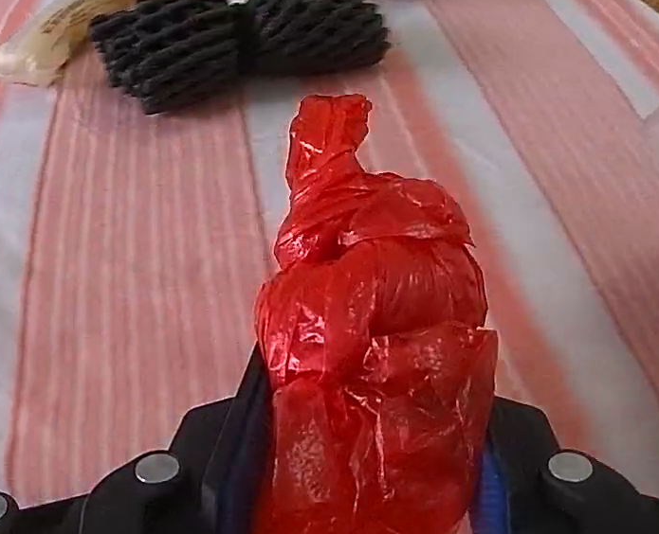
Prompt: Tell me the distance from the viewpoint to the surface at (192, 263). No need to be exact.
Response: about 19 cm

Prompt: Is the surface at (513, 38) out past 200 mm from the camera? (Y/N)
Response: Y

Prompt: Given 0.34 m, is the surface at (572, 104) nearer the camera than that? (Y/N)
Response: Y

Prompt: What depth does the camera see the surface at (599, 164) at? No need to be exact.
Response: about 23 cm

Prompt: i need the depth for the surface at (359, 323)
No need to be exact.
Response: about 10 cm

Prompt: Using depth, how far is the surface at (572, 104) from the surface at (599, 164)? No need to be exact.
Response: about 4 cm

